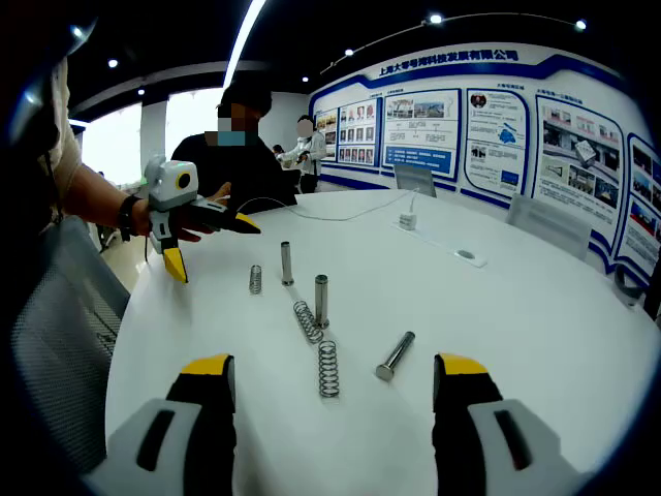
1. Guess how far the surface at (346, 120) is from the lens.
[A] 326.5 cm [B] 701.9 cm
[A]
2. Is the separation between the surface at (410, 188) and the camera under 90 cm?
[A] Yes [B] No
[B]
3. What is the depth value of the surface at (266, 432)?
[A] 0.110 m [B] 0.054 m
[A]
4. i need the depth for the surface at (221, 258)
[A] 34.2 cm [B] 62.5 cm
[A]
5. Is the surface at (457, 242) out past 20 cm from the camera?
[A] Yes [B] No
[A]
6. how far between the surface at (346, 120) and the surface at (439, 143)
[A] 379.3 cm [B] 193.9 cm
[B]
